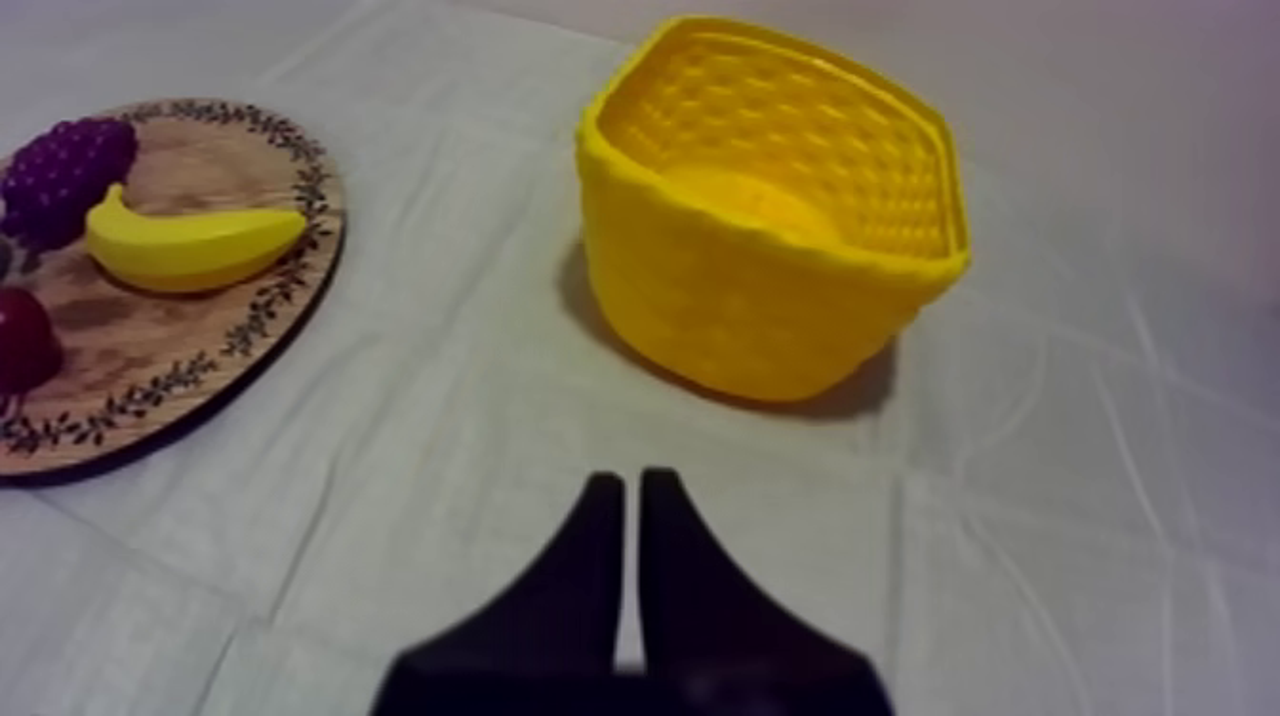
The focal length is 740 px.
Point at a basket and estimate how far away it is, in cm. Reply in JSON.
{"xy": [762, 229], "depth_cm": 27.3}
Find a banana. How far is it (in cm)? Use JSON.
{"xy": [189, 244], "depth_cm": 29.5}
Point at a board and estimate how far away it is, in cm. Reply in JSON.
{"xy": [210, 353], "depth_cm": 29.0}
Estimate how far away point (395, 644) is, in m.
0.241
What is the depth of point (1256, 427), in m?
0.471
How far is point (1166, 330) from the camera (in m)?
0.521
